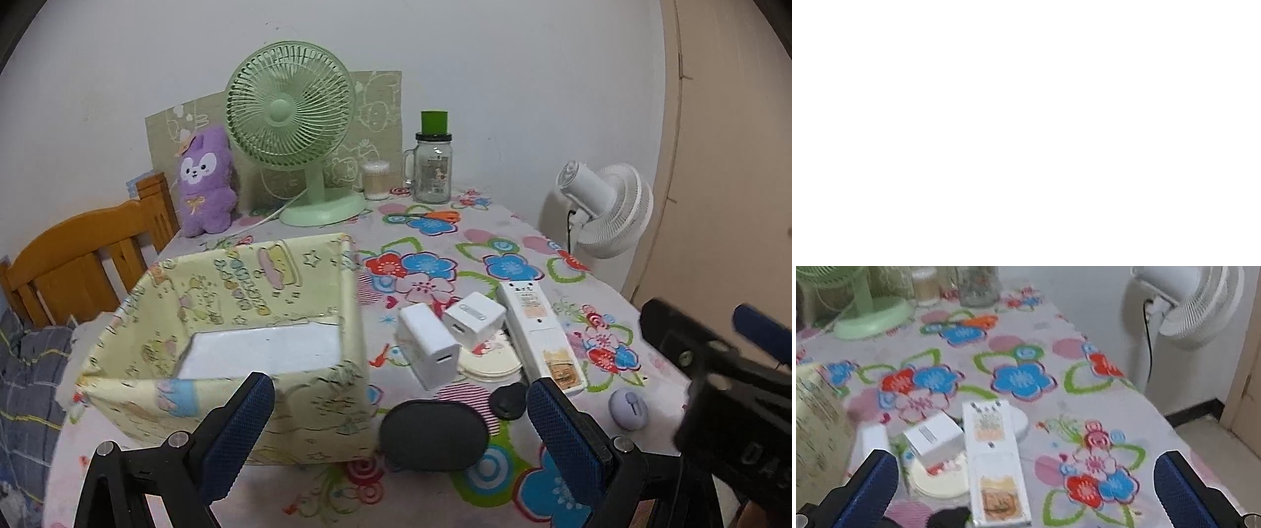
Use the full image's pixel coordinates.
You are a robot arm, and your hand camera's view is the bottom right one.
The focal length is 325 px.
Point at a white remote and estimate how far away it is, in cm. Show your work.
Position in the image: (995, 466)
Opposite edges: (967, 466), (1020, 463)
Apparent size = √((1020 − 967)² + (466 − 463)²) = 53 px
True size ≈ 4.3 cm
Depth = focal length × true size / apparent size = 325 × 4.3 / 53 = 26.4 cm
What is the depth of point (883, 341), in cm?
52.8
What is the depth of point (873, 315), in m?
0.57
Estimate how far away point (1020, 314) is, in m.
0.58
